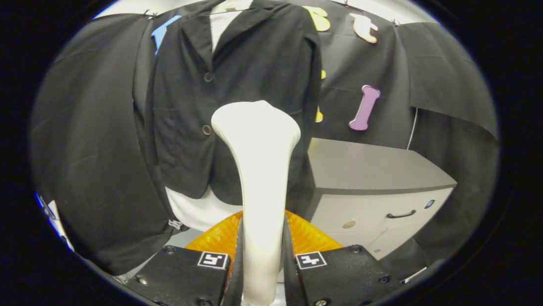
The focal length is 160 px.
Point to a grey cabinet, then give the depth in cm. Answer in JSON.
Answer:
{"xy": [375, 166], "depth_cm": 34.8}

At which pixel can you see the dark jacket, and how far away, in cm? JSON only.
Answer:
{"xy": [242, 82], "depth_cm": 28.1}

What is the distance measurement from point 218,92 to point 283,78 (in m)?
0.134

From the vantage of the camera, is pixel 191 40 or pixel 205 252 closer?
pixel 205 252

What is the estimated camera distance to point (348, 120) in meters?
0.778

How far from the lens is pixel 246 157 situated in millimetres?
132

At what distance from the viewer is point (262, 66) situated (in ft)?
0.890

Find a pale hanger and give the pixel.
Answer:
(234, 2)

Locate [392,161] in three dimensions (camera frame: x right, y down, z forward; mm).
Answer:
(379, 32, 385)

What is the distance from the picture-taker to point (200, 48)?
252 mm

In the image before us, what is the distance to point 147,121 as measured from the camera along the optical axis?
1.008 feet

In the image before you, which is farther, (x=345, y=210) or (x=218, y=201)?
(x=218, y=201)

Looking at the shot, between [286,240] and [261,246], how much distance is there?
0.021 metres

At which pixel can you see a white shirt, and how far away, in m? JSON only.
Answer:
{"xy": [200, 210], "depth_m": 0.369}

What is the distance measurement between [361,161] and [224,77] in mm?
401

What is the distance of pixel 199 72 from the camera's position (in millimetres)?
274

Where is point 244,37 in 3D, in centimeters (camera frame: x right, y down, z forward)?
(-5.5, -27.8, 24.1)

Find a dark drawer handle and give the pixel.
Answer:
[401, 214]

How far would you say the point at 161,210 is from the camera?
1.028 metres

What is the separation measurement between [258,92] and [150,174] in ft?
3.658

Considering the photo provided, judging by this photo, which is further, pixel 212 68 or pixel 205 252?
pixel 212 68

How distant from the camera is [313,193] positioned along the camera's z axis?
0.268 m

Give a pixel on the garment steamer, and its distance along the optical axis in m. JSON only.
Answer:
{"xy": [257, 166], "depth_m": 0.128}
